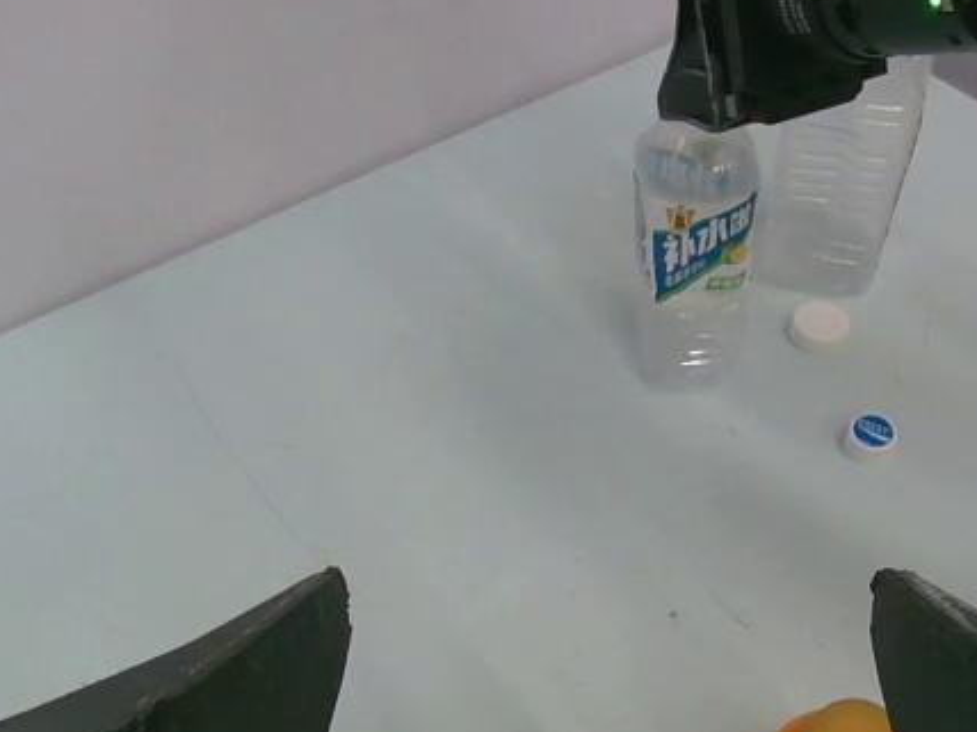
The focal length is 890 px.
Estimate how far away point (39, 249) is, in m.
0.605
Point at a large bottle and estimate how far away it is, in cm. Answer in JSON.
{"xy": [832, 194], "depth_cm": 57.6}
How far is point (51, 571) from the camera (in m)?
0.515
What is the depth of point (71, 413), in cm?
58.1
